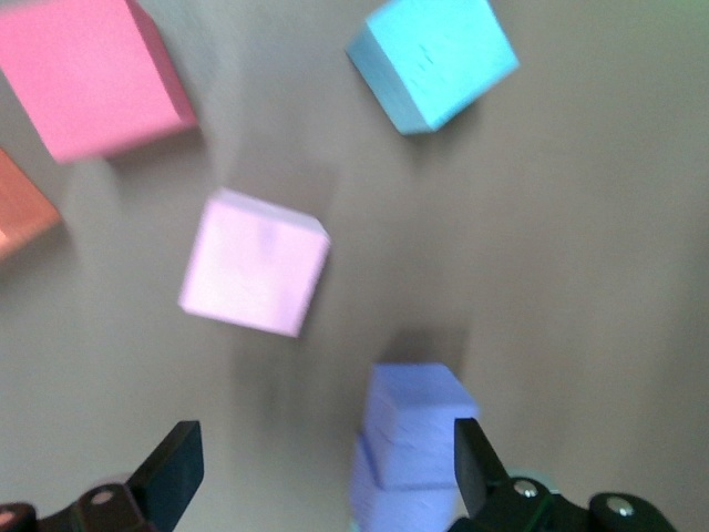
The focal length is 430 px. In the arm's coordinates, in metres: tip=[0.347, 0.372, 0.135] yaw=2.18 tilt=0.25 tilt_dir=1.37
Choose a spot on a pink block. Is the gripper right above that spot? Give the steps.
Pink block: pixel (259, 252)
Spot straight below the gripper: (303, 296)
Error right in the image ≈ -0.024 m
Error up in the image ≈ 0.049 m
Image right, in the arm's axes = (cos(yaw), sin(yaw)) = (cos(2.18), sin(2.18)) = (-0.572, 0.820)
Image up, in the arm's axes = (-sin(yaw), cos(yaw)) = (-0.820, -0.572)
Move = error right · image right + error up · image up = -0.024 · (-0.572, 0.820) + 0.049 · (-0.820, -0.572) = (-0.026, -0.048) m
Goal = tip + move = (0.347, 0.372) + (-0.026, -0.048) = (0.321, 0.324) m
Length of the move = √((-0.026)² + (-0.048)²) = 0.055 m
Lined up (within 0.02 m)? 0.055 ≥ 0.02, so no
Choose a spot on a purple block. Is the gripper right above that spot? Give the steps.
Purple block: pixel (417, 399)
Spot straight below the gripper: (303, 296)
Error right in the image ≈ 0.067 m
Error up in the image ≈ -0.059 m
Image right, in the arm's axes = (cos(yaw), sin(yaw)) = (cos(2.18), sin(2.18)) = (-0.572, 0.820)
Image up, in the arm's axes = (-sin(yaw), cos(yaw)) = (-0.820, -0.572)
Move = error right · image right + error up · image up = 0.067 · (-0.572, 0.820) + (-0.059) · (-0.820, -0.572) = (0.010, 0.089) m
Goal = tip + move = (0.347, 0.372) + (0.010, 0.089) = (0.357, 0.461) m
Length of the move = √(0.010² + 0.089²) = 0.090 m
Lined up (within 0.02 m)? 0.090 ≥ 0.02, so no
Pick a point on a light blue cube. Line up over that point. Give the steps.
Light blue cube: pixel (427, 55)
Spot straight below the gripper: (303, 296)
Error right in the image ≈ 0.064 m
Error up in the image ≈ 0.143 m
Image right, in the arm's axes = (cos(yaw), sin(yaw)) = (cos(2.18), sin(2.18)) = (-0.572, 0.820)
Image up, in the arm's axes = (-sin(yaw), cos(yaw)) = (-0.820, -0.572)
Move = error right · image right + error up · image up = 0.064 · (-0.572, 0.820) + 0.143 · (-0.820, -0.572) = (-0.154, -0.029) m
Goal = tip + move = (0.347, 0.372) + (-0.154, -0.029) = (0.193, 0.343) m
Length of the move = √((-0.154)² + (-0.029)²) = 0.157 m
Lined up before the move (within 0.02 m)? 0.157 ≥ 0.02, so no
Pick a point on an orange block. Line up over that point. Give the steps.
Orange block: pixel (28, 213)
Spot straight below the gripper: (303, 296)
Error right in the image ≈ -0.145 m
Error up in the image ≈ 0.070 m
Image right, in the arm's axes = (cos(yaw), sin(yaw)) = (cos(2.18), sin(2.18)) = (-0.572, 0.820)
Image up, in the arm's axes = (-sin(yaw), cos(yaw)) = (-0.820, -0.572)
Move = error right · image right + error up · image up = -0.145 · (-0.572, 0.820) + 0.070 · (-0.820, -0.572) = (0.026, -0.159) m
Goal = tip + move = (0.347, 0.372) + (0.026, -0.159) = (0.373, 0.213) m
Length of the move = √(0.026² + (-0.159)²) = 0.161 m
Lined up before the move (within 0.02 m)? 0.161 ≥ 0.02, so no
